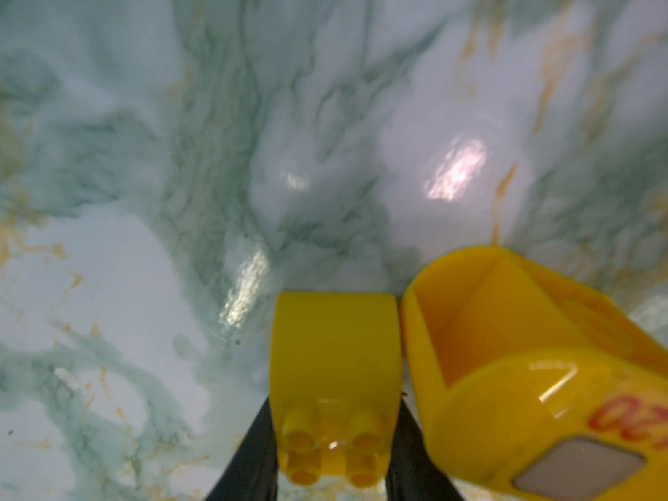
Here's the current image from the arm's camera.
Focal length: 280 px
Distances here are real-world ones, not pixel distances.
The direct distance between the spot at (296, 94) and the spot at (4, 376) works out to 5 inches.
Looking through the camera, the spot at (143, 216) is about 3 inches away.
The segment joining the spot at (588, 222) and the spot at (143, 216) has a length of 4 inches.
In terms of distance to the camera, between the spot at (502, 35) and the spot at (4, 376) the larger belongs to the spot at (4, 376).
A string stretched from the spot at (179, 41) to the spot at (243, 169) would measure 1 inch.
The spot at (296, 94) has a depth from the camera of 2 inches.
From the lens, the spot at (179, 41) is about 2 inches away.
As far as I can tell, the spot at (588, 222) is 3 inches from the camera.
